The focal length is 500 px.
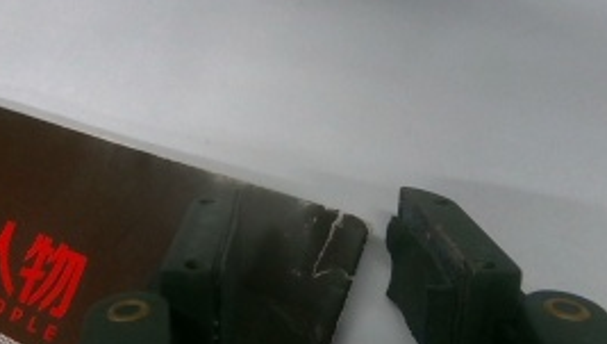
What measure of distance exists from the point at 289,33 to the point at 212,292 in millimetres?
87

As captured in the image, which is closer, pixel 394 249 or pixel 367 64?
pixel 394 249

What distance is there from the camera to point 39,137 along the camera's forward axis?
140 millimetres

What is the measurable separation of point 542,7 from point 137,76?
0.11 m

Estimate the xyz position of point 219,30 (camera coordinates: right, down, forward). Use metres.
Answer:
(-0.024, -0.040, 0.142)

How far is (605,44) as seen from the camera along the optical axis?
0.388 feet

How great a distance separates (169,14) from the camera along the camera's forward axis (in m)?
0.15

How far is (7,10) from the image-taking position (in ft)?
0.53

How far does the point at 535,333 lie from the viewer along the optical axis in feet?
0.21

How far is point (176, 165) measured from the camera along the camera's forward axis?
12.9 centimetres

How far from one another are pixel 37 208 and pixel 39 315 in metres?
0.03

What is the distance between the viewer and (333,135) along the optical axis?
12.5cm

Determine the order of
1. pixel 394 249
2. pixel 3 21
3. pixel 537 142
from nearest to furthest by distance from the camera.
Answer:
pixel 394 249, pixel 537 142, pixel 3 21

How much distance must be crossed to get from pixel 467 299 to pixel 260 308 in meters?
0.04

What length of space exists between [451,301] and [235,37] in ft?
0.32

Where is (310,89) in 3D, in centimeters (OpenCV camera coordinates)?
(0.2, -2.1, 13.0)

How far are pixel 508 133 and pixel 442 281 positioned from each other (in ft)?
0.18

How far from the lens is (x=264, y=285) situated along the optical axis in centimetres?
9.6

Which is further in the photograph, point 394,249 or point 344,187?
point 344,187

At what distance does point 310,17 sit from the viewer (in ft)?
0.45

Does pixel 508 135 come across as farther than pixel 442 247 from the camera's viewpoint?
Yes

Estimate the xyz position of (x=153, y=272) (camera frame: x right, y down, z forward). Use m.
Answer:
(-0.032, 0.021, 0.103)

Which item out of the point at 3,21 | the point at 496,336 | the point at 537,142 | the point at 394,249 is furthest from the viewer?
the point at 3,21
